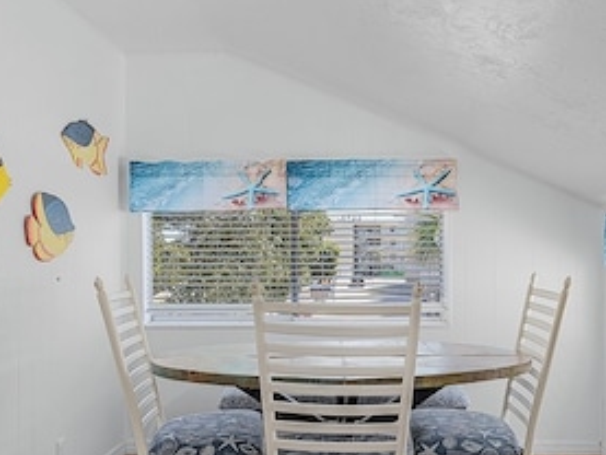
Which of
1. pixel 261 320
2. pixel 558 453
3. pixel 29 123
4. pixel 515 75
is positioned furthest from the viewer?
pixel 558 453

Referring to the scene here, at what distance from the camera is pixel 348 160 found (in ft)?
12.0

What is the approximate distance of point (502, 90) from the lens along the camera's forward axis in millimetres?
2493

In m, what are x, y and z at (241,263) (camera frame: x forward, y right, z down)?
(3.82, -0.36, 0.23)

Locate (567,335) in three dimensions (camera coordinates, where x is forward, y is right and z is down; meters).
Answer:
(3.49, 1.59, 0.65)

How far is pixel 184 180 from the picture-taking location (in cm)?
377

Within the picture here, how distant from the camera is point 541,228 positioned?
354 cm

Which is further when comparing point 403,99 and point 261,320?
point 403,99

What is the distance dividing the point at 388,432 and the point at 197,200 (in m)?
2.19

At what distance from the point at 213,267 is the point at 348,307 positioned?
205 centimetres

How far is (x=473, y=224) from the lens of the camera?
3.57m

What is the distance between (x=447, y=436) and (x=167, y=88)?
2.68 metres

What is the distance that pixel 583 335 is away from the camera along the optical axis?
3.49 meters

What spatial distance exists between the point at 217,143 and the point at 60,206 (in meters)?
1.09

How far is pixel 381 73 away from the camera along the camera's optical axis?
297 cm

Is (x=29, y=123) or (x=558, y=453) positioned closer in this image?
(x=29, y=123)

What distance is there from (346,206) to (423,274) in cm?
63

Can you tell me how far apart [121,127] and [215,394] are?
171 centimetres

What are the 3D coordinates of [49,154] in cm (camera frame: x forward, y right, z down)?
(297, -115, -33)

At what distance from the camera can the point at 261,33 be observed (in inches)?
126

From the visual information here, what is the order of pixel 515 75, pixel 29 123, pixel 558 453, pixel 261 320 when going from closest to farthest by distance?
pixel 261 320 < pixel 515 75 < pixel 29 123 < pixel 558 453

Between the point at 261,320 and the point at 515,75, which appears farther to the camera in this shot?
the point at 515,75

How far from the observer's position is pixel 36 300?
2.79 metres
